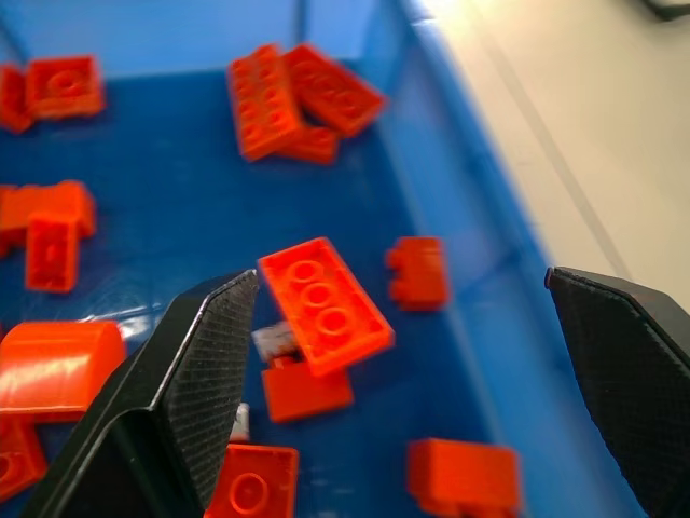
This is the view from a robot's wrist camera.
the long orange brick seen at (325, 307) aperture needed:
3.0 cm.
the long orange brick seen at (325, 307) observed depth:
15.5 cm.
